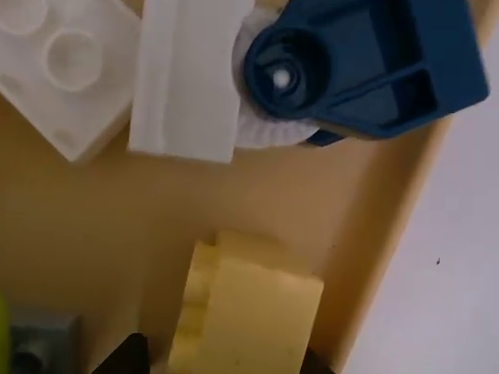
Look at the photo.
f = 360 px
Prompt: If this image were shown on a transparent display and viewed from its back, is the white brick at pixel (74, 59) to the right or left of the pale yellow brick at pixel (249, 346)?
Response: right

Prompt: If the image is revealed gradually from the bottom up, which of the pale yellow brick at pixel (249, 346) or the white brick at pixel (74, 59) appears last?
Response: the white brick

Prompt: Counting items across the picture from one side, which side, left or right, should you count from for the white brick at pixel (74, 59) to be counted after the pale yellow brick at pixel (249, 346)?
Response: right

